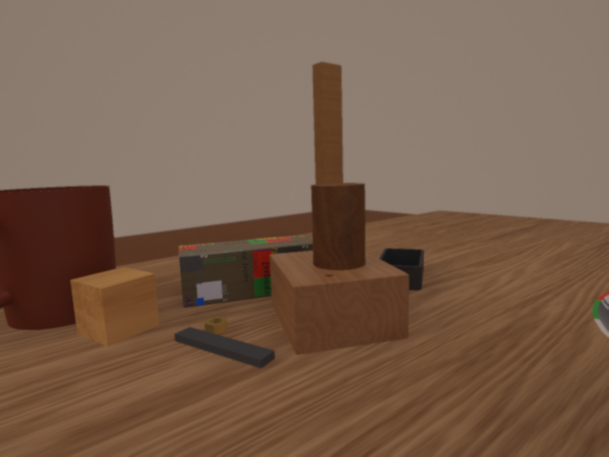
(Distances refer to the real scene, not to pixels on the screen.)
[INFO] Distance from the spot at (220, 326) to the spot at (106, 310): 67 millimeters
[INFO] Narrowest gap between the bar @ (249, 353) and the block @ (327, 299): 12 millimeters
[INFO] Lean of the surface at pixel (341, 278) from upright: 88°
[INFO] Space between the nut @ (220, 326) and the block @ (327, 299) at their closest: 35 millimeters
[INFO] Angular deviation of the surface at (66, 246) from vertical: 2°
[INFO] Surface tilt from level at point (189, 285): 90°
